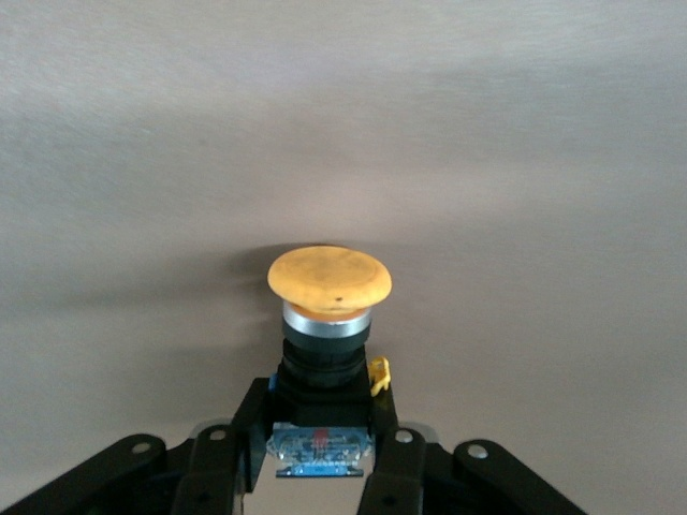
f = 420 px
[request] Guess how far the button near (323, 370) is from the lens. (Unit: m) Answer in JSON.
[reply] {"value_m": 0.135}
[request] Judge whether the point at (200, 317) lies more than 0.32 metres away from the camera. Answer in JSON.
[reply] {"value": false}
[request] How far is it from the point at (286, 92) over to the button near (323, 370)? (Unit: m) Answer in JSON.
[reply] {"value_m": 0.089}
